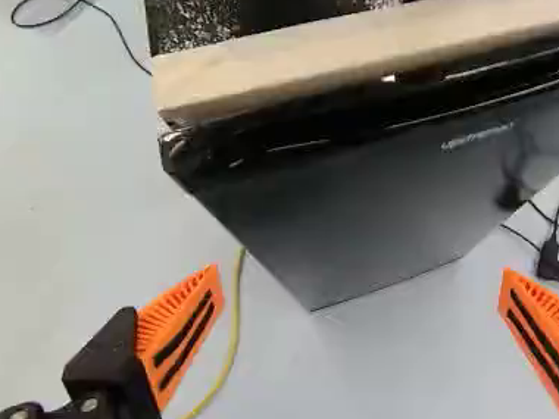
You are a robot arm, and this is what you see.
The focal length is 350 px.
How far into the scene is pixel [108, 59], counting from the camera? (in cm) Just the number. 140.6
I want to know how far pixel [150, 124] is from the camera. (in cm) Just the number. 126.9
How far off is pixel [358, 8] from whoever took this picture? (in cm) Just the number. 27.5
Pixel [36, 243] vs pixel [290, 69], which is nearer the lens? pixel [290, 69]
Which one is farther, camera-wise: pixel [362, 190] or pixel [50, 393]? pixel [50, 393]
